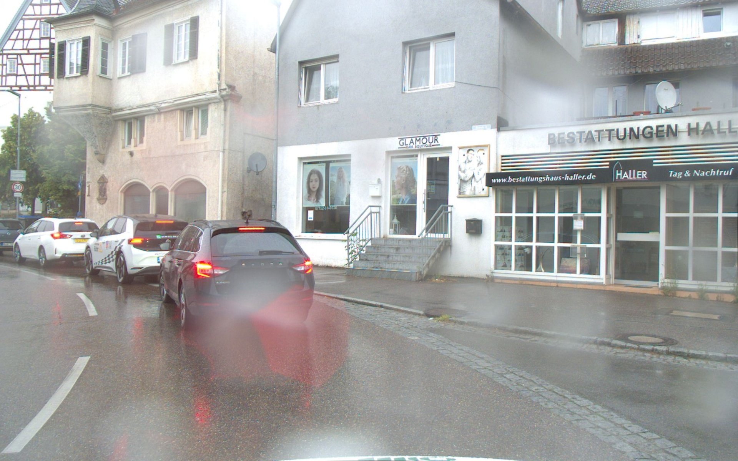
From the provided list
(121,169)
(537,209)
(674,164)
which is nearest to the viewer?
(674,164)

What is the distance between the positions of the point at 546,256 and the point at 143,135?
57.4 ft

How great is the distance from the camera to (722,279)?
12.5m

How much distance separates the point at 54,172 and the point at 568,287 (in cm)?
3187

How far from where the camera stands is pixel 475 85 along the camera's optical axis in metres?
16.1

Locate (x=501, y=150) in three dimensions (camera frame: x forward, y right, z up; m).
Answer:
(15.77, 3.20, 1.85)

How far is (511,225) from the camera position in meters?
15.9

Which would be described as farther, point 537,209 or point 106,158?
point 106,158

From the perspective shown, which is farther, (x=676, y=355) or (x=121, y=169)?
(x=121, y=169)

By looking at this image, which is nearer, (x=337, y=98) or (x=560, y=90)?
(x=337, y=98)

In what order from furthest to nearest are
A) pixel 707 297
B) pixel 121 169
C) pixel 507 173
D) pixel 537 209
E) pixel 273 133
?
pixel 121 169 > pixel 273 133 > pixel 507 173 > pixel 537 209 > pixel 707 297

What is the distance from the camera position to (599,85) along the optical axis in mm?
23819

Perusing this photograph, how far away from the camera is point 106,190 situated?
2663cm

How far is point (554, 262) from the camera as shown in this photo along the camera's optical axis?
1500 cm

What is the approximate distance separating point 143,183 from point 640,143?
18810mm

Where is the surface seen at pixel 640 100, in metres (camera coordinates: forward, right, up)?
(23.09, 9.87, 4.49)

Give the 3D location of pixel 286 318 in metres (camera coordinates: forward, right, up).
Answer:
(8.14, -1.16, -1.14)

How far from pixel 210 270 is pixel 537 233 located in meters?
9.00

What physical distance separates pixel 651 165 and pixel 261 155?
44.5 feet

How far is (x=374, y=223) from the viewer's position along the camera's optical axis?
702 inches

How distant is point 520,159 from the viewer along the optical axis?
16.1 metres

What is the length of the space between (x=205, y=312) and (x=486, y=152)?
987 cm

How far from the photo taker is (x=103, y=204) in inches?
1053
